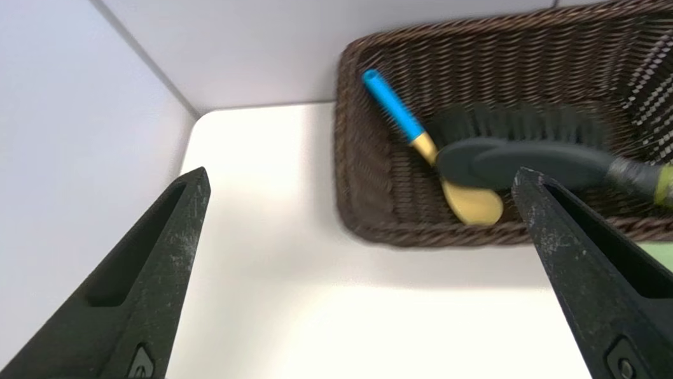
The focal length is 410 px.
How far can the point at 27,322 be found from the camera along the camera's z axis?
306 millimetres

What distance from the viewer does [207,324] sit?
1.322 ft

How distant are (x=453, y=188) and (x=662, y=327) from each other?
312 mm

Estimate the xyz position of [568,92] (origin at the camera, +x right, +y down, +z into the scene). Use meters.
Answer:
(0.226, -0.094, 0.399)

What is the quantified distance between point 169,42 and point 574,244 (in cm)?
43.1

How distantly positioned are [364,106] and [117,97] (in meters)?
0.242

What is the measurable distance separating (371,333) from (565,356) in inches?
6.18

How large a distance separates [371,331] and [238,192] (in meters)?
0.214

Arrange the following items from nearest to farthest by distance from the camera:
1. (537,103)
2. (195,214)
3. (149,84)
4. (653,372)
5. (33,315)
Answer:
(653,372) → (195,214) → (33,315) → (537,103) → (149,84)

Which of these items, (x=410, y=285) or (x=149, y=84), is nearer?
(x=410, y=285)

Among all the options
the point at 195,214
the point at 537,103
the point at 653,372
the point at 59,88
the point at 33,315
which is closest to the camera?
the point at 653,372

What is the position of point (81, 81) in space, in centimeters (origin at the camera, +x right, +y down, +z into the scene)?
(-22.6, -9.5, 35.8)

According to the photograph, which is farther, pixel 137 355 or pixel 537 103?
pixel 537 103

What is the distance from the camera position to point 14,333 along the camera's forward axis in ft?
0.974

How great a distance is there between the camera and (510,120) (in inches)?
14.00

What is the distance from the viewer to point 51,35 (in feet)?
1.084

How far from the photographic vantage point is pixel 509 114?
1.181ft

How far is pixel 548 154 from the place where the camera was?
0.308m

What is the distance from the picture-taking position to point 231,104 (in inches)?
20.12

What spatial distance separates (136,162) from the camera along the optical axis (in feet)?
1.390

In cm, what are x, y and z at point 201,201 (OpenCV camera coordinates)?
(-3.8, 0.3, 11.6)

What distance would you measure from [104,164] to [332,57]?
0.246 meters

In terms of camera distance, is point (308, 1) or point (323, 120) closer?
point (308, 1)
